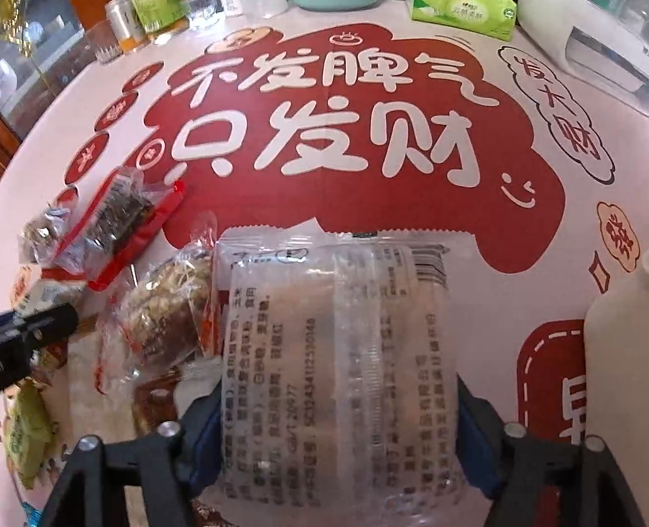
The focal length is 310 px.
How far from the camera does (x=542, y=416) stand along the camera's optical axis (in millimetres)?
100

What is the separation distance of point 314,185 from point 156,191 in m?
0.10

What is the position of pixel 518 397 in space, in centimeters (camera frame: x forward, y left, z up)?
(10.6, -8.7, -5.9)

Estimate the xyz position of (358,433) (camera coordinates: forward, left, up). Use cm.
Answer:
(7.1, -0.9, -4.5)

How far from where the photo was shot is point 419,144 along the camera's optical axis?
169 mm

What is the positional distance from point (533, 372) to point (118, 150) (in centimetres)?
32.0

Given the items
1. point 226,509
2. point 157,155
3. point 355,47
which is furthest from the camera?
point 355,47

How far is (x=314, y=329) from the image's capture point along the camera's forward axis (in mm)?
85

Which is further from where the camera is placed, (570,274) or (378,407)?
(570,274)

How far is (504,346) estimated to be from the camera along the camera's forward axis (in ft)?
0.38

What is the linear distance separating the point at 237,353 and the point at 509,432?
8.3 centimetres

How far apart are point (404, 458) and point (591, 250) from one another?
16.7 centimetres

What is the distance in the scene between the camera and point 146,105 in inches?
8.85

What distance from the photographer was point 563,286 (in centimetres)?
12.5

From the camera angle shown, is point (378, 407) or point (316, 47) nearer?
point (378, 407)

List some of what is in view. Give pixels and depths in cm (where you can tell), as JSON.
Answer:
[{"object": "green tissue box", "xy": [459, 0]}, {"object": "red-and-white printed tablecloth", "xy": [513, 263], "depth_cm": 13.2}, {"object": "clear wrapped cake", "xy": [334, 343]}, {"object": "white appliance", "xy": [623, 40]}]

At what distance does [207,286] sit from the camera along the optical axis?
0.349 ft

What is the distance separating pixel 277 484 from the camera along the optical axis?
6.8cm
